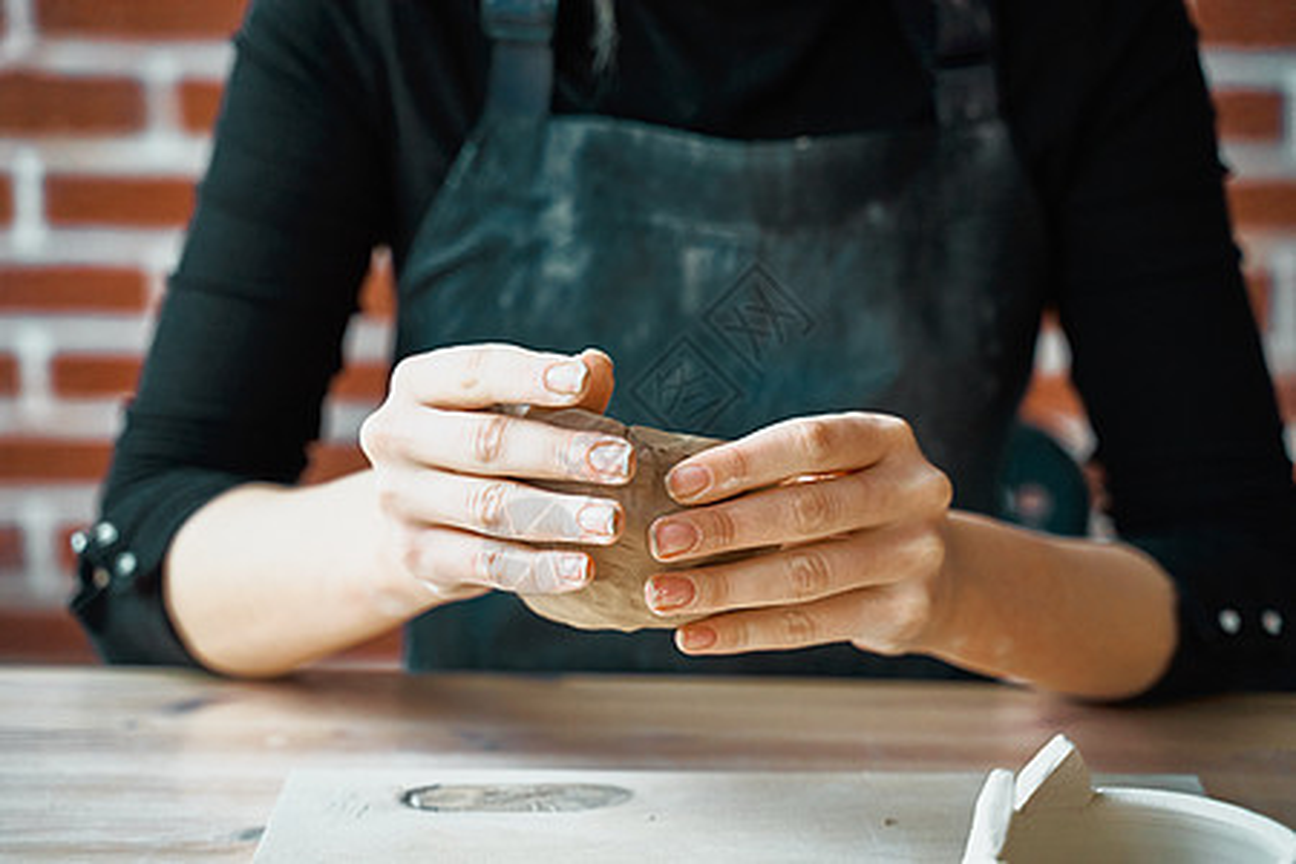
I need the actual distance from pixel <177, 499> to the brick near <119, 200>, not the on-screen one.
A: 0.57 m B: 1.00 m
B
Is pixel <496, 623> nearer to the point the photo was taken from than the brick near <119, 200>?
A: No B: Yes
B
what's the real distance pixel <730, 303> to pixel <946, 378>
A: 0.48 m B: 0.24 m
B
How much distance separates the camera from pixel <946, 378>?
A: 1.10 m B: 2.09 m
B
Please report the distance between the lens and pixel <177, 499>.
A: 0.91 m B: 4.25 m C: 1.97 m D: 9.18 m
C
